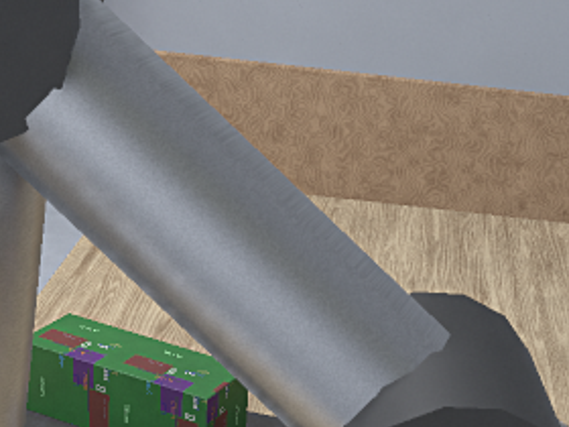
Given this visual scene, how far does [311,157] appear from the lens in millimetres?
1718

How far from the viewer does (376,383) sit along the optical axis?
471 mm

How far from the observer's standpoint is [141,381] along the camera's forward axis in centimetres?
105.5

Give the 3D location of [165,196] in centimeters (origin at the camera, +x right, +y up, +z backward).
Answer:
(-4.4, 0.6, -47.8)

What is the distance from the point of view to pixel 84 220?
0.50 meters

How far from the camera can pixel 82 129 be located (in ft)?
1.58

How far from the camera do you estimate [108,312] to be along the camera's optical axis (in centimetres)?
133.3

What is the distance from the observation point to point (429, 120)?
1683mm

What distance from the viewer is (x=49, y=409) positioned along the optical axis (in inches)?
43.81

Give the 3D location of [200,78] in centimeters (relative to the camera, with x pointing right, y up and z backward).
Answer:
(-11.0, 17.7, -170.0)

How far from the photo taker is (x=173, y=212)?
18.82 inches

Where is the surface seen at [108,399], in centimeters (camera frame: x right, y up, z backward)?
(-14.9, -15.8, -107.7)
